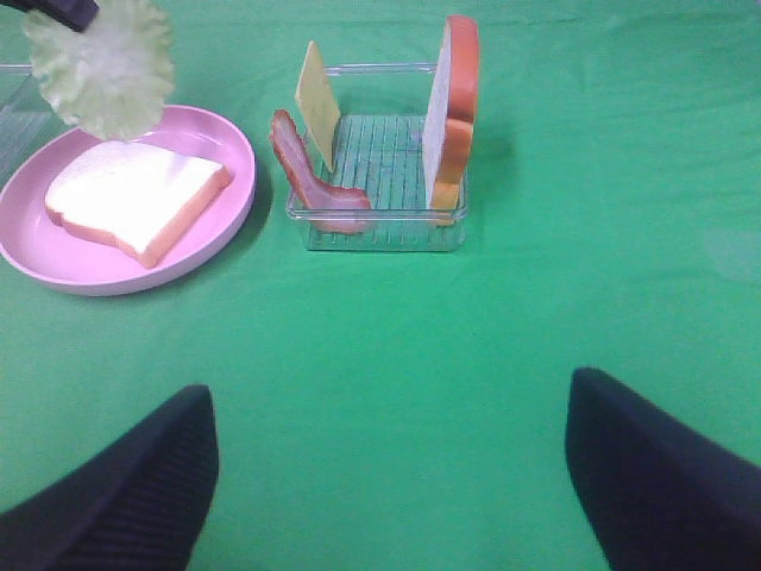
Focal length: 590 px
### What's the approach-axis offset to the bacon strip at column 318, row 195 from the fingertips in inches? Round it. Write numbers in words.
Fourteen inches

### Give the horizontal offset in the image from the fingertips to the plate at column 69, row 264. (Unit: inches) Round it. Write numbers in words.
Left nine inches

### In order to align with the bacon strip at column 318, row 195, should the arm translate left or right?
Left

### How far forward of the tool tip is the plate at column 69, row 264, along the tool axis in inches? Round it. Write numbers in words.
Fourteen inches

